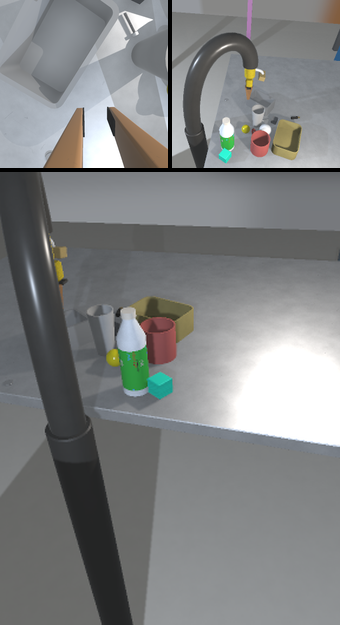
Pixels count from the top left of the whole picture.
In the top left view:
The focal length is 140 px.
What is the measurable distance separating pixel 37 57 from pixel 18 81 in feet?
0.199

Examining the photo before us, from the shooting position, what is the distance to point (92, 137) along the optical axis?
0.257 metres

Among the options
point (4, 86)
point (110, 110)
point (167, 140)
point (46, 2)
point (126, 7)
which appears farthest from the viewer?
point (167, 140)

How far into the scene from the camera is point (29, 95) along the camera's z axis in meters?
0.177

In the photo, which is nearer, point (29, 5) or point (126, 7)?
point (29, 5)

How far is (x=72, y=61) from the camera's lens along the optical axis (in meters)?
0.225

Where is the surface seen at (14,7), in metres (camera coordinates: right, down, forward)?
(-0.106, -0.115, 0.212)

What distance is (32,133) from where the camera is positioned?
254mm

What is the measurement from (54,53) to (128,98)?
5.67 inches

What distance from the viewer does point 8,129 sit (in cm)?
25.3

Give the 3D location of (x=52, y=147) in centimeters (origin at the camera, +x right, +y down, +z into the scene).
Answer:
(-5.9, 11.8, 26.1)

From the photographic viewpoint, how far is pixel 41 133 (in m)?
0.255

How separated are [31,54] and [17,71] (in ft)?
0.115

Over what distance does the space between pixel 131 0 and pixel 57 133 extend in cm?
25.0

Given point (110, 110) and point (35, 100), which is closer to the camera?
point (110, 110)

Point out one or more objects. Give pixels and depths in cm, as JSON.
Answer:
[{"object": "bolt", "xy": [131, 26], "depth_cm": 21.1}, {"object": "bin", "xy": [54, 46], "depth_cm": 22.0}, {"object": "cup", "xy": [153, 54], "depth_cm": 14.0}]

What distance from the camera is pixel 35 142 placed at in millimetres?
258

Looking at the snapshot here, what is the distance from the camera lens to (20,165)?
26.8cm
